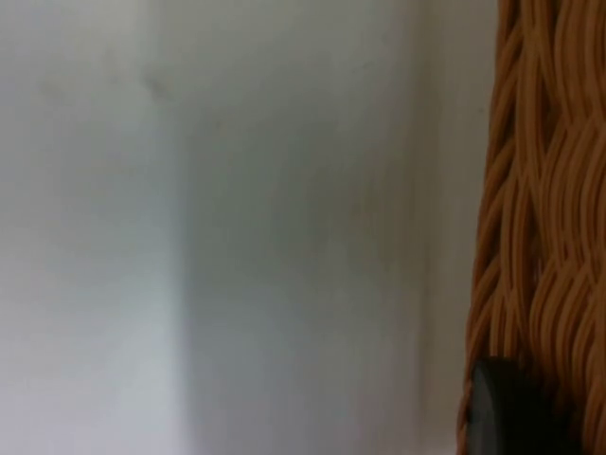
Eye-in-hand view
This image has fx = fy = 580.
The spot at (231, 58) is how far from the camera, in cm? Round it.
The spot at (231, 58) sits about 16 cm away.

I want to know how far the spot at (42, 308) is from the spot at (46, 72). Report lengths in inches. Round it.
Approximately 2 in.

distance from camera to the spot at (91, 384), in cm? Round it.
Looks like 15 cm.

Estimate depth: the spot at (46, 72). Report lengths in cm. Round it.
Approximately 14 cm.

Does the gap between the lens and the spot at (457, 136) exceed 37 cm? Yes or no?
No.

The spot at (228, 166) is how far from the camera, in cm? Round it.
Maybe 16 cm.

